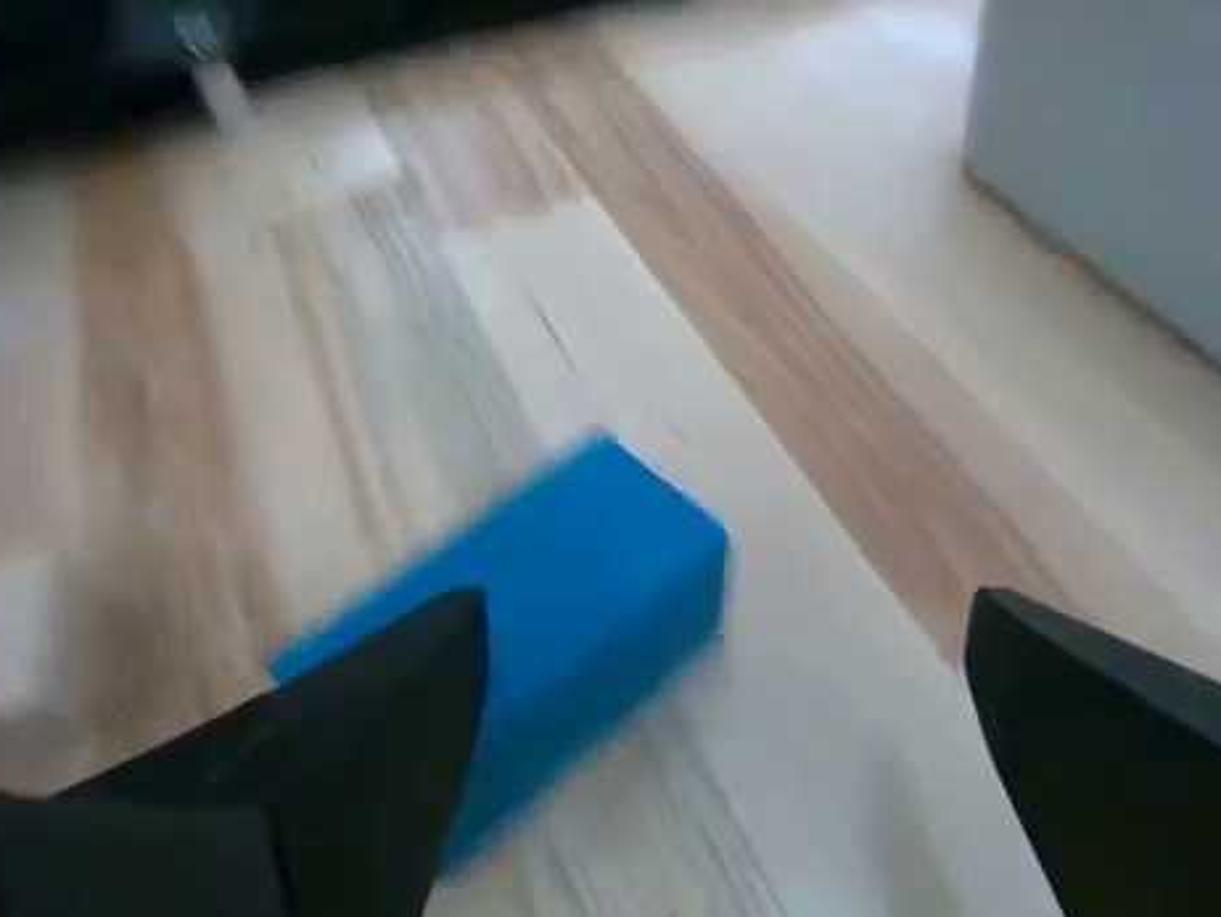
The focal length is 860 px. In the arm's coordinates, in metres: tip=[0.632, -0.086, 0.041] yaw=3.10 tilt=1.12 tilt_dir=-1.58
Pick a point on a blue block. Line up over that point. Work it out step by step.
Blue block: at (561, 622)
Where the gripper would land: (732, 749)
Offset right in the picture: about -0.022 m
Offset up in the picture: about 0.001 m
Picture right, in the arm's axes = (cos(yaw), sin(yaw)) = (cos(3.10), sin(3.10)) = (-0.999, 0.042)
Picture up, in the arm's axes = (-sin(yaw), cos(yaw)) = (-0.042, -0.999)
Move = offset right * picture right + offset up * picture up = -0.022 * (-0.999, 0.042) + 0.001 * (-0.042, -0.999) = (0.022, -0.002) m
Target = tip + move = (0.632, -0.086) + (0.022, -0.002) = (0.654, -0.088) m
Distance to move = sqrt(0.022^2 + (-0.002)^2) = 0.022 m
Lined up to begin with (within 0.02 m)? 0.022 >= 0.02, so no
